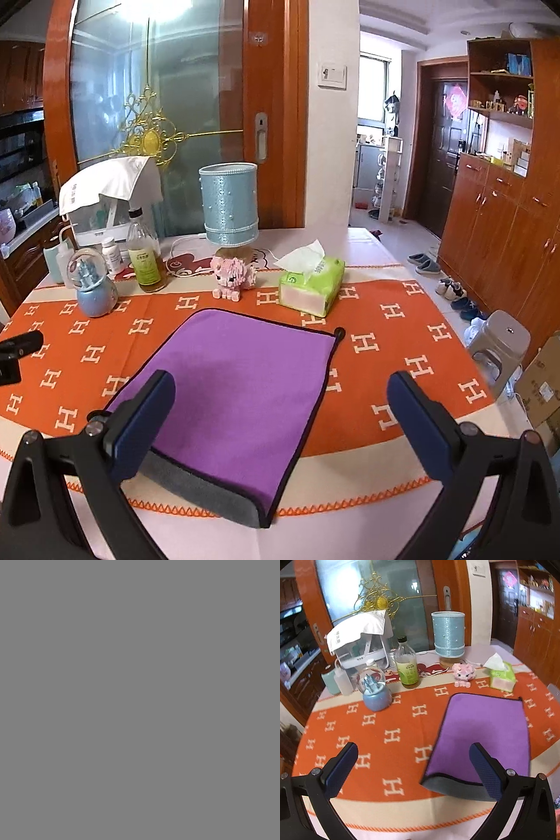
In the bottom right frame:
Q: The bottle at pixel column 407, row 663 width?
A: 2.9 in
